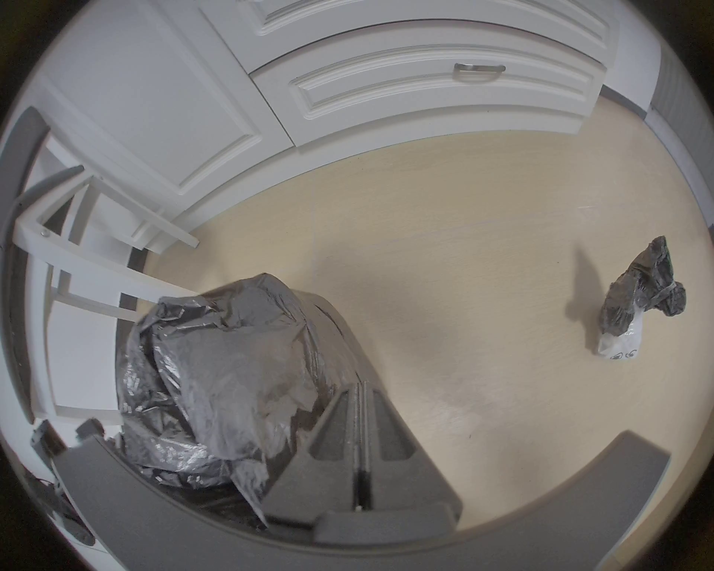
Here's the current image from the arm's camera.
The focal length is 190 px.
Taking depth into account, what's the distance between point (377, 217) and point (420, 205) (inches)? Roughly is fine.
My estimate is 3 in.

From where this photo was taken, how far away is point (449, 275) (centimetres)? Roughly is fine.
28 cm, roughly.

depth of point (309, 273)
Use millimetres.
Depth: 348 mm.

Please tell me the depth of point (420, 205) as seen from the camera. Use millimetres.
Approximately 326 mm.

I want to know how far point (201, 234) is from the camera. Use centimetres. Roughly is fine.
Estimated at 51 cm.

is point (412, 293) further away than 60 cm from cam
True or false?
False

